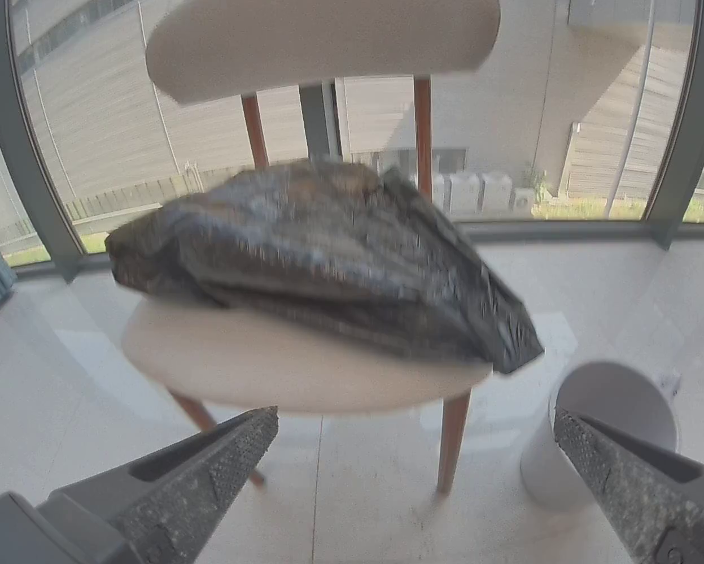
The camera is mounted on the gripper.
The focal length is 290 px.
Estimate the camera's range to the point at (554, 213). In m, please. Its depth is about 1.016 m.
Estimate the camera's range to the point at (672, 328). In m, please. Its depth is about 0.582 m.
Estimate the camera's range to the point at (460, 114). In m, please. Its depth is about 0.837 m.
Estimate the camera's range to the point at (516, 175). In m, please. Its depth is about 0.942 m.
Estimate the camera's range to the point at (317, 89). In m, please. Its depth is about 0.705 m.
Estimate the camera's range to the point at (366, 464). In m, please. Its depth is about 0.545 m.
